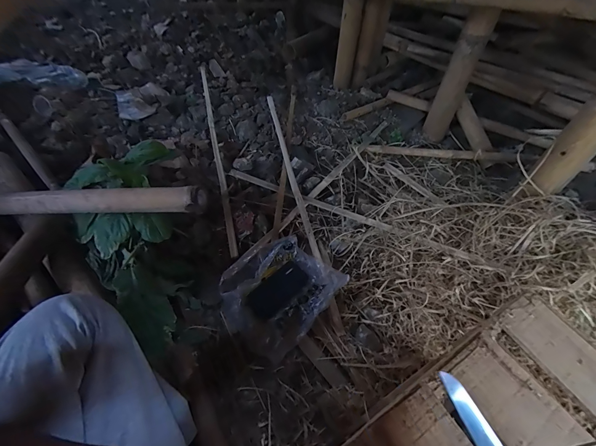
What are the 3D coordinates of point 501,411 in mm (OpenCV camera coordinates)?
(215, 200, 317)

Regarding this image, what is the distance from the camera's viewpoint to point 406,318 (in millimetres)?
758

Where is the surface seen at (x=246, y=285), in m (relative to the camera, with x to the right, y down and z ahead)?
(-0.126, 0.155, 0.734)

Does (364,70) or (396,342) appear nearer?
(396,342)

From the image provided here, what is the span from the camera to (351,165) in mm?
1149

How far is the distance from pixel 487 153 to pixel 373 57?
0.686 m

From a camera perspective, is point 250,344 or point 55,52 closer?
point 250,344

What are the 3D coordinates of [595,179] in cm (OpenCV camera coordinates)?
(113.1, -16.7, 113.8)

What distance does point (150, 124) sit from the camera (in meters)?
1.204

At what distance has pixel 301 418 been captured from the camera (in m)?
0.617

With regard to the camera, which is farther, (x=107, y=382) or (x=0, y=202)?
(x=0, y=202)

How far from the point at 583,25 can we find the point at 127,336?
6.237ft

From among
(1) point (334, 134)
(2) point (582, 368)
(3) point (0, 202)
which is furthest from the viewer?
(1) point (334, 134)

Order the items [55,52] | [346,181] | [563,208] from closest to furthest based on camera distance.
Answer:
[563,208] < [346,181] < [55,52]

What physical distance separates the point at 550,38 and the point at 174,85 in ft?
5.702

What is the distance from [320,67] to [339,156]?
0.622 meters

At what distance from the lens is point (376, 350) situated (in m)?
0.698

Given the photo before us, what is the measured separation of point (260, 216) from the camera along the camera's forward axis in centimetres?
93.3

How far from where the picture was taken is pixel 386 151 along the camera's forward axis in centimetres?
121.6

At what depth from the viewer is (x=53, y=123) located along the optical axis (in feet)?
3.751

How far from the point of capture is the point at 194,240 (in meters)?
0.896

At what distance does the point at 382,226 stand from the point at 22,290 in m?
0.906

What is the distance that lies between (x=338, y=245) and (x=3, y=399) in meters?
0.752
